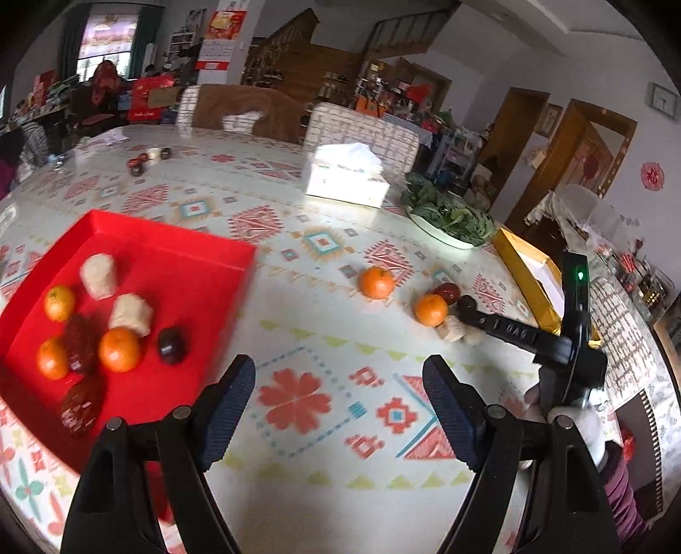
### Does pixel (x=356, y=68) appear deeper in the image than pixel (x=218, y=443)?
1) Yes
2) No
1) Yes

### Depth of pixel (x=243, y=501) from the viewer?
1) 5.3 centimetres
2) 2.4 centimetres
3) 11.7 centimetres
3) 11.7 centimetres

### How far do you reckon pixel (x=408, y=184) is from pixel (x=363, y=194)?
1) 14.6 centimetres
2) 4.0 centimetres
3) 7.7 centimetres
1) 14.6 centimetres

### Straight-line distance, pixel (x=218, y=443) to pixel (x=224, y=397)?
2.0 centimetres.

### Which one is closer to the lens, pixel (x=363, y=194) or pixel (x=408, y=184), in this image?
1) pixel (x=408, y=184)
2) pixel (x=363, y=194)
2) pixel (x=363, y=194)

